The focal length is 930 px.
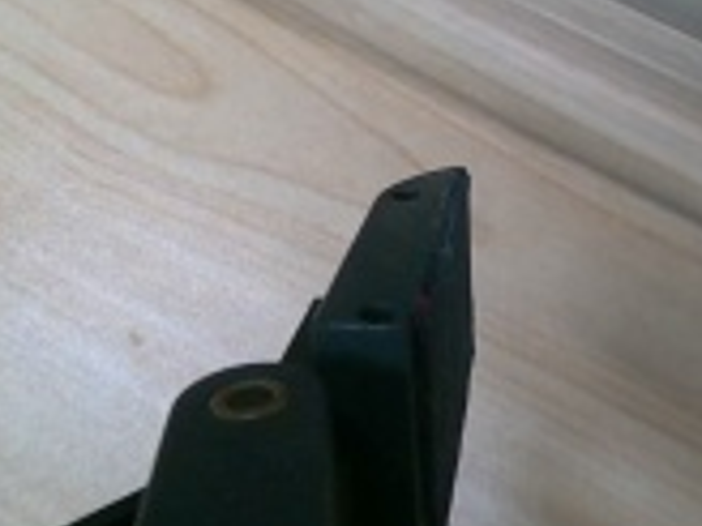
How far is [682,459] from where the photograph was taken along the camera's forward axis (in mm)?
131

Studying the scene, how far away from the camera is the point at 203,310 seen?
0.15m

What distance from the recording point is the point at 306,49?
151 mm

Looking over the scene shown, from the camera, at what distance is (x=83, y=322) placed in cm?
15.9

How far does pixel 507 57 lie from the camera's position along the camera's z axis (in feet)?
0.46

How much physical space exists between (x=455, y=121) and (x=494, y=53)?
1.2 cm

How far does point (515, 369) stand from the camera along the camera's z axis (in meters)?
0.14

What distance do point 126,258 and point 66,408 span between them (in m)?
0.03

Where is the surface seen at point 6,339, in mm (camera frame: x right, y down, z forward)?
(-53, 12, 163)

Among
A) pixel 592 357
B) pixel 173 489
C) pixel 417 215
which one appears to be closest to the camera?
pixel 173 489

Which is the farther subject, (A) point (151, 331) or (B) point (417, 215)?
(A) point (151, 331)

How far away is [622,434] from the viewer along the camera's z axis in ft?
0.44

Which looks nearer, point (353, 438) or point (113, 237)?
point (353, 438)

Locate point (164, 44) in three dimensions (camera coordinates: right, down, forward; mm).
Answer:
(-29, -35, 158)

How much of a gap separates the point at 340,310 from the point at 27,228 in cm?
9.9

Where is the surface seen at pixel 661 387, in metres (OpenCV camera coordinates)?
(0.046, 0.019, 0.132)

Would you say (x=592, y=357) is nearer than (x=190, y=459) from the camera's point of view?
No

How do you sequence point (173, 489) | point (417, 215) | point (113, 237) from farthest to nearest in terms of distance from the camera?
point (113, 237)
point (417, 215)
point (173, 489)

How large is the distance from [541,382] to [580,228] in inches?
0.94

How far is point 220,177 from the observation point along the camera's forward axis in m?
0.15

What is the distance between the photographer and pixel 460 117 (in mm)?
143

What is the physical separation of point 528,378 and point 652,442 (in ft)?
0.07
